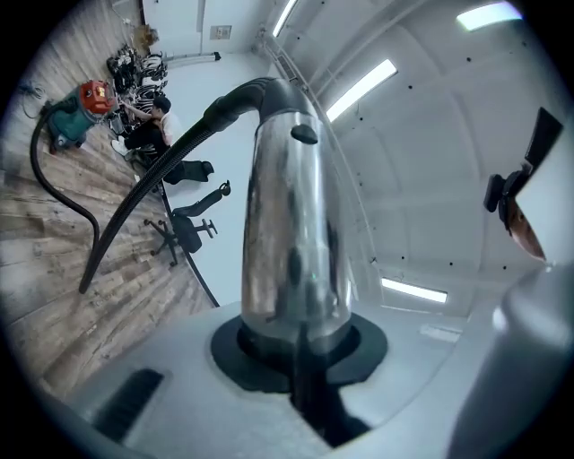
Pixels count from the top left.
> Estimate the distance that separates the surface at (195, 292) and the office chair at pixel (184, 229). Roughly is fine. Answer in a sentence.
The surface at (195, 292) and the office chair at pixel (184, 229) are 1.1 m apart.
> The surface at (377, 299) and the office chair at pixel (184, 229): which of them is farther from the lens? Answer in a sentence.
For the surface at (377, 299) versus the office chair at pixel (184, 229), the deeper object is the surface at (377, 299).
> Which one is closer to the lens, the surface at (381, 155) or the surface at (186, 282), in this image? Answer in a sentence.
When the surface at (381, 155) and the surface at (186, 282) are compared by distance to the camera, the closer is the surface at (186, 282).
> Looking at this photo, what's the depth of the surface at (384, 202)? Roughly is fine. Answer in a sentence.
The camera sees the surface at (384, 202) at a depth of 2.6 m.
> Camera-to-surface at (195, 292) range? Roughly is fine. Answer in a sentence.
From where the picture was taken, the surface at (195, 292) is about 1.7 m away.
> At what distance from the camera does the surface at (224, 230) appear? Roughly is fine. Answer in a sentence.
The estimated depth of the surface at (224, 230) from the camera is 2.3 m.
